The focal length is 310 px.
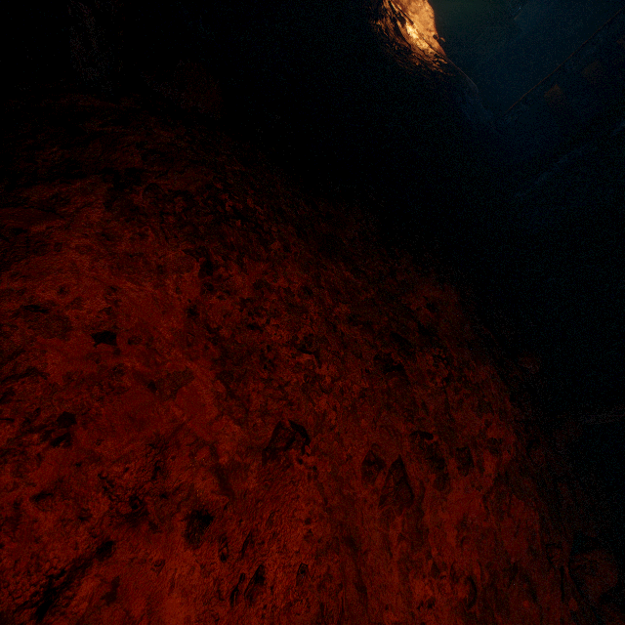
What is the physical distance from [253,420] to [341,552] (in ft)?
2.40

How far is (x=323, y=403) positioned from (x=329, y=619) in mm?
863

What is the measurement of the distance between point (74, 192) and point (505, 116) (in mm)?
7723

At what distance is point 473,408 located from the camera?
208cm

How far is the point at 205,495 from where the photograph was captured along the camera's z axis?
1.25 m

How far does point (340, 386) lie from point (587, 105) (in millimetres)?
7356

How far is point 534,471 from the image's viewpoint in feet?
7.43

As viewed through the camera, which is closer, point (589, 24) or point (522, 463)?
point (522, 463)

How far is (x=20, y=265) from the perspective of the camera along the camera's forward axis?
3.87 feet

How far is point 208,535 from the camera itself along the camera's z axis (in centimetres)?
121

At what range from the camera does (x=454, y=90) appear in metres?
5.55

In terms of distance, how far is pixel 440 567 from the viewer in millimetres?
1672

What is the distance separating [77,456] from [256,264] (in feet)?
3.58

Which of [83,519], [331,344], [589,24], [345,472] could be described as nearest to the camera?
[83,519]

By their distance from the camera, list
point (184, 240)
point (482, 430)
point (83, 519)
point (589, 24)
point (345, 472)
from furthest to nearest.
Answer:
1. point (589, 24)
2. point (482, 430)
3. point (345, 472)
4. point (184, 240)
5. point (83, 519)

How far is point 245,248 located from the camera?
1.67 m

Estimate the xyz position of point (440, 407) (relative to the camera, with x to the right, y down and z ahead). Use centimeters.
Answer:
(81, 60, 196)

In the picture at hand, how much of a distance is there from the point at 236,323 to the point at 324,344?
50cm

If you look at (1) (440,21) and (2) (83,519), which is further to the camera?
(1) (440,21)

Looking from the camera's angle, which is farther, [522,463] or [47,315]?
[522,463]

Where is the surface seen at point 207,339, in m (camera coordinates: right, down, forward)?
(-0.47, 0.12, 1.40)

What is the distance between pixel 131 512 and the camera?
1128 millimetres

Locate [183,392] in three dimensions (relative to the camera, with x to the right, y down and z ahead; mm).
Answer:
(-545, 336, 1317)
